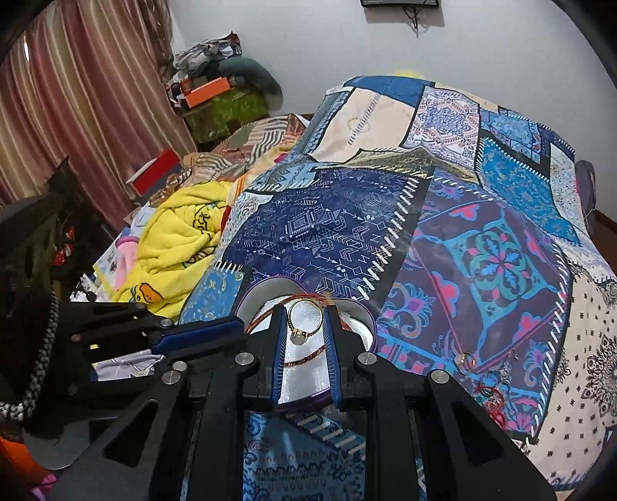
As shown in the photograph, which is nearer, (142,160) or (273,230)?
(273,230)

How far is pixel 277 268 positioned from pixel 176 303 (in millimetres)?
262

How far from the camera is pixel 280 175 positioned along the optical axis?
0.366 meters

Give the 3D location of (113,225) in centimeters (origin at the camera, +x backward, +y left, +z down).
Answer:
(-123.5, 126.2, -19.7)

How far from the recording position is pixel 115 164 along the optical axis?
3.852 ft

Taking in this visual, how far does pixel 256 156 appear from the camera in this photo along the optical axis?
0.837m

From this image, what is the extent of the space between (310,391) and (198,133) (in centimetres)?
177.3

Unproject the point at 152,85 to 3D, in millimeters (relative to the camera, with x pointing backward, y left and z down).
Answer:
(-1133, 1065, -1217)

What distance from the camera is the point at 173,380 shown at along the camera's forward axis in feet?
0.205

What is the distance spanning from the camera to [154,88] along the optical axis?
1.154 metres

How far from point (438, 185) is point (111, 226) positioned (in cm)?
174.5

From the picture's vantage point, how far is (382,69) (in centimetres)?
96.3

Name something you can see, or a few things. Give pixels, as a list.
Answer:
- gold ring (305, 320)

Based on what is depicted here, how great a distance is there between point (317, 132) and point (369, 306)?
0.423 metres

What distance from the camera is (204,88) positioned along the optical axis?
1080mm

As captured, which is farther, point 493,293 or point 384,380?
point 493,293

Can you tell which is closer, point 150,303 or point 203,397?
point 203,397

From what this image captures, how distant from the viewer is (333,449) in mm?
115
